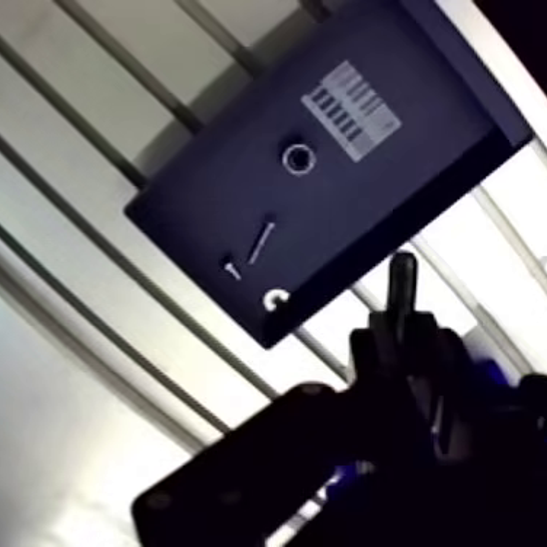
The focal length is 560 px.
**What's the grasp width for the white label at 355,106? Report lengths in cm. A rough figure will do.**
5

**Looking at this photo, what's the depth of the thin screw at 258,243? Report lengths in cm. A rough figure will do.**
34

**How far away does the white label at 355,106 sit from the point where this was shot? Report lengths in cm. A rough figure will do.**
31

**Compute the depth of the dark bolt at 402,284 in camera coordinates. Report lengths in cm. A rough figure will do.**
17

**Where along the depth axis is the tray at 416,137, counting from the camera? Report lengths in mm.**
317

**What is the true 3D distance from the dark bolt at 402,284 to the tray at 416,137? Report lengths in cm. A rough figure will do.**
17

